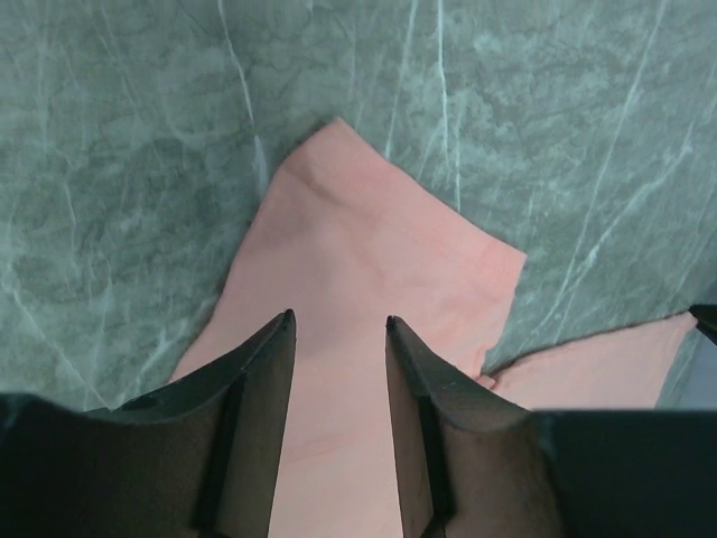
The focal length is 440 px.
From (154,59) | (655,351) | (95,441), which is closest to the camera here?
(95,441)

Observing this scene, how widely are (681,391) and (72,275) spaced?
78.2 centimetres

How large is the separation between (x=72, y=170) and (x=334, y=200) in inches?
3.84

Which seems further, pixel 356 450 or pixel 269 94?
pixel 356 450

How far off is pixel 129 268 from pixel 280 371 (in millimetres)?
77

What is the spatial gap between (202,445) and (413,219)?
6.99 inches

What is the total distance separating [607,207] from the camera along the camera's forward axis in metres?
0.336

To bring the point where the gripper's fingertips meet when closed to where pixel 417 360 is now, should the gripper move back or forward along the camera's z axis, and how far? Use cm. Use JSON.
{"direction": "back", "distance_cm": 4.8}

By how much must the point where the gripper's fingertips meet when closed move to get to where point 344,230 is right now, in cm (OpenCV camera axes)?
(0.0, -3.7, 5.5)

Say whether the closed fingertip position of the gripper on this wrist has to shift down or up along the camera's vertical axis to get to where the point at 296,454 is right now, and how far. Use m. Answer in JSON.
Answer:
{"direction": "down", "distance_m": 0.082}

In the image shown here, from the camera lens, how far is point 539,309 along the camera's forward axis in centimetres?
32.9

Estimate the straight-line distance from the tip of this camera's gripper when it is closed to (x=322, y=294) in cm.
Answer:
6.3

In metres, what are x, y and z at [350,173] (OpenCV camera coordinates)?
(-0.003, -0.043, 0.192)

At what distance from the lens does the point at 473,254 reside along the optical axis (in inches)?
10.21

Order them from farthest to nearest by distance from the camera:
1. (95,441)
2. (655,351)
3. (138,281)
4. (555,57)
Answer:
(655,351) > (555,57) > (138,281) > (95,441)

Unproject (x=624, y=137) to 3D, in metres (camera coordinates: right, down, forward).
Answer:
(0.195, -0.098, 0.316)

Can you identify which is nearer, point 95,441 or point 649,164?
point 95,441

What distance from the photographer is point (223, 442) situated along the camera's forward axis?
73 millimetres

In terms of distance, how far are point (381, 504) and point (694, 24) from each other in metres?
0.409

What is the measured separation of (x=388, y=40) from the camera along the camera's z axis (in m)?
0.185

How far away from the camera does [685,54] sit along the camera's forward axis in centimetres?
32.3

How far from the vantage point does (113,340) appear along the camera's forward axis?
0.164 metres

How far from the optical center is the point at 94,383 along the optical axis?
165 mm

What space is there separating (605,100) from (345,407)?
0.258m

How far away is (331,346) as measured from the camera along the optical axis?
225 millimetres

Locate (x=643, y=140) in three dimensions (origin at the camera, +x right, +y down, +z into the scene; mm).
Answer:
(220, -100, 332)
